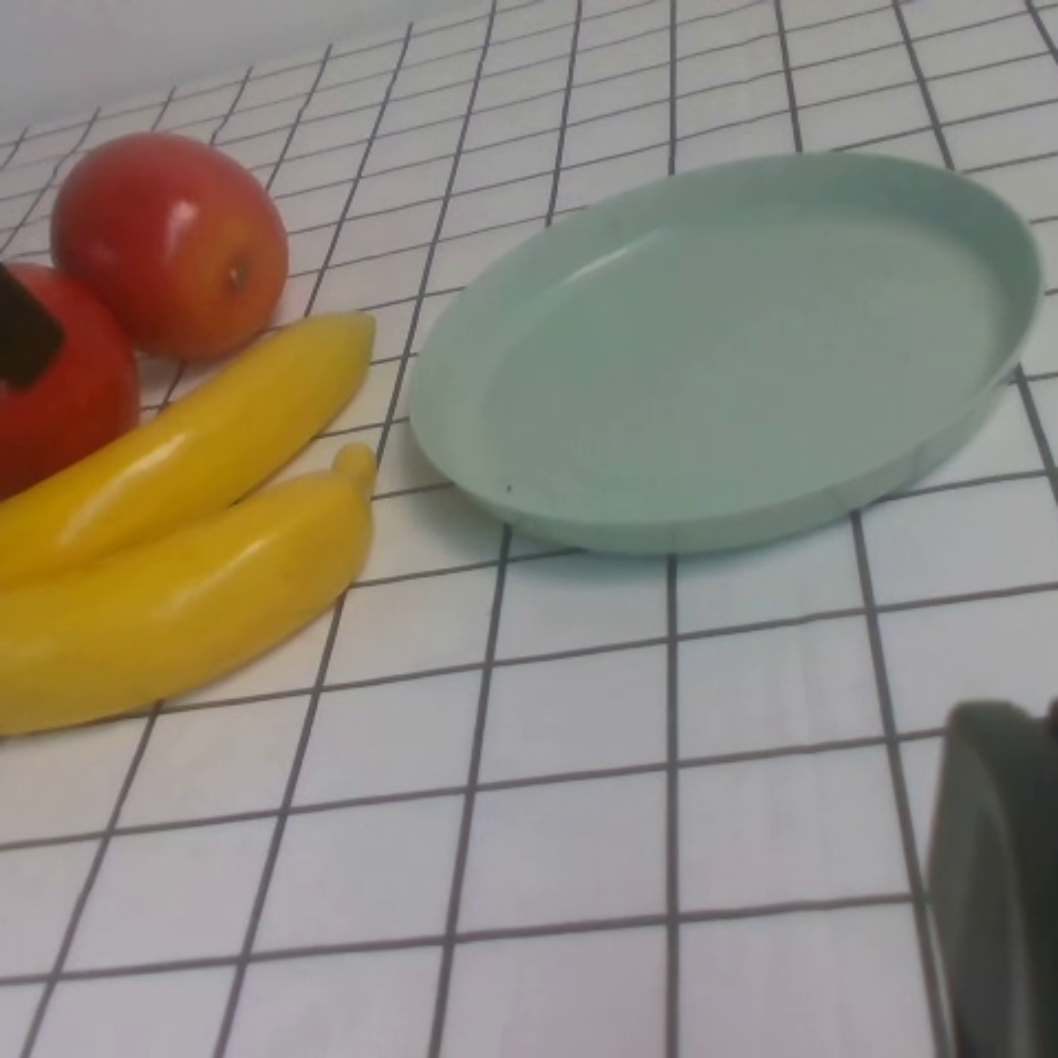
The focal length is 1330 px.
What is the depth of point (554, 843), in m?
0.30
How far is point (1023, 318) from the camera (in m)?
0.36
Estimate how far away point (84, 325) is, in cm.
44.8
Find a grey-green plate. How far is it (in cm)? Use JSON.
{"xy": [737, 351], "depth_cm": 40.7}
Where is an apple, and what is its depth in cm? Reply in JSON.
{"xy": [173, 232], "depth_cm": 45.7}
